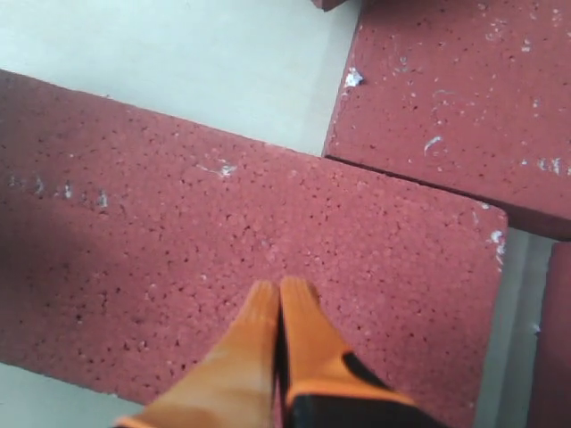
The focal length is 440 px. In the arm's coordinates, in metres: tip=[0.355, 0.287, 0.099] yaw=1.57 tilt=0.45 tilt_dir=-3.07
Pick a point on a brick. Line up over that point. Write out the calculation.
Brick: at (459, 109)
Going straight down, the gripper lands at: (284, 285)
Offset right in the image ≈ 0.076 m
Offset up in the image ≈ 0.078 m
Image right, in the arm's axes = (cos(yaw), sin(yaw)) = (cos(1.57), sin(1.57)) = (0.001, 1.000)
Image up, in the arm's axes = (-sin(yaw), cos(yaw)) = (-1.000, 0.001)
Move = offset right · image right + offset up · image up = 0.076 · (0.001, 1.000) + 0.078 · (-1.000, 0.001) = (-0.078, 0.076) m
Target = tip + move = (0.355, 0.287) + (-0.078, 0.076) = (0.277, 0.363) m
Distance to move = √((-0.078)² + 0.076²) = 0.109 m
Lined up to begin with (within 0.02 m)? 0.109 ≥ 0.02, so no
